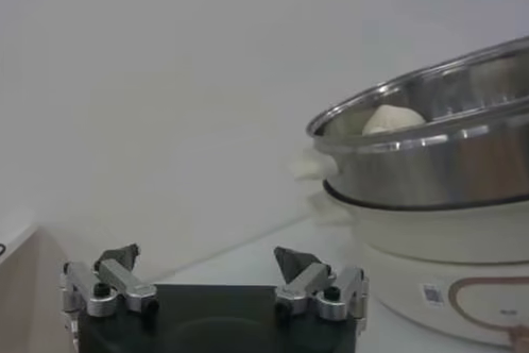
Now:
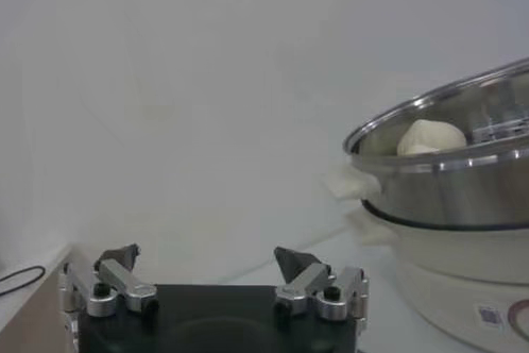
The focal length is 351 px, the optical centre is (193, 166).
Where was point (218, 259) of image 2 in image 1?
[186, 242]
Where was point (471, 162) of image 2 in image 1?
[423, 141]
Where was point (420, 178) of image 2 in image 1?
[375, 158]
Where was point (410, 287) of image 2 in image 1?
[365, 269]
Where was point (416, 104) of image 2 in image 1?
[381, 91]
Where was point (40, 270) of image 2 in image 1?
[1, 248]
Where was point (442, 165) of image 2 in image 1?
[397, 144]
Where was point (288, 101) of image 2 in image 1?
[260, 85]
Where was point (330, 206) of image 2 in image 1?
[299, 192]
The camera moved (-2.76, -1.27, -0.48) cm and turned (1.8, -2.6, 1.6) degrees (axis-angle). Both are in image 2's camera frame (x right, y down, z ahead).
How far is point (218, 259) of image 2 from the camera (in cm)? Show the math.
In image 1: (186, 242)
Lens distortion: small
Corrected for the turn = (186, 242) rotated by (-1.8, 2.6, -1.6) degrees = (204, 254)
Shift in x = 204 - 218 = -14 px
Pixels from centre = 204 - 193 = 11 px
Depth = (focal length * move right - pixels from centre * move ahead) / shift = (351 * (-2.76) - 11 * (-0.48)) / (-14) = (-968.76 - (-5.28)) / (-14) = -963.48 / (-14) = 68.8 cm
